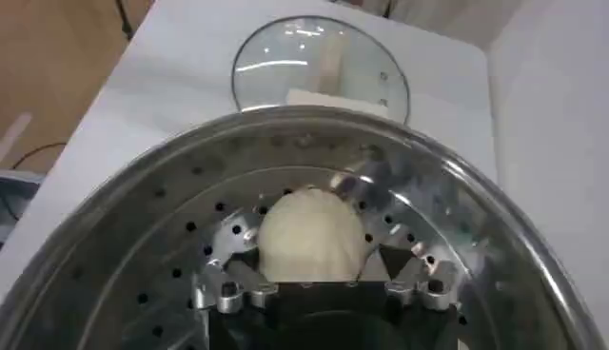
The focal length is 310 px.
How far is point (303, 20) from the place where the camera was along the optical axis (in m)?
0.560

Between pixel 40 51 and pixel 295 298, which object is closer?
pixel 295 298

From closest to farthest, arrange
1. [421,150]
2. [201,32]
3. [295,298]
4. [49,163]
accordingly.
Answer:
[295,298] → [421,150] → [201,32] → [49,163]

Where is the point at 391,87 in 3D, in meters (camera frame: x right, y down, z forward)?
(0.140, -0.152, 0.510)

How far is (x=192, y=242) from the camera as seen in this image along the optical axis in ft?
0.739

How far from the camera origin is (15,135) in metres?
1.119

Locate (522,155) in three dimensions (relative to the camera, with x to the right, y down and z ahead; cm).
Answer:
(29.8, -3.3, 42.3)

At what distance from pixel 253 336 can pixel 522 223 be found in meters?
0.171

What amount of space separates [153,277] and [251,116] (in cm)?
12.7

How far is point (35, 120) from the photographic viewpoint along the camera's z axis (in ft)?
3.785

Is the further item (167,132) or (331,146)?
(167,132)

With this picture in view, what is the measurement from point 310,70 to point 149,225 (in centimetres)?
38.3

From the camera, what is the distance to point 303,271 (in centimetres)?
19.0

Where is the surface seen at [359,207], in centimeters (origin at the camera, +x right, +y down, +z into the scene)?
(4.3, 2.3, 25.5)

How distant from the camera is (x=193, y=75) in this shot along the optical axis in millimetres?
470

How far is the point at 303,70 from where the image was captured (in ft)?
1.662

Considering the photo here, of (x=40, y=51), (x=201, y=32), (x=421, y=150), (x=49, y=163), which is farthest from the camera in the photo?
(x=40, y=51)

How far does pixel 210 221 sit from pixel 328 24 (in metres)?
0.470

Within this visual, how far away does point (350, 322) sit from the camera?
108 mm

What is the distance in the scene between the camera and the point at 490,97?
1.744 feet

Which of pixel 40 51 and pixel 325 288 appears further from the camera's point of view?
pixel 40 51

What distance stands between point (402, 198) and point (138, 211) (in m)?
0.188

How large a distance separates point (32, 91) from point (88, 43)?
30.7 centimetres
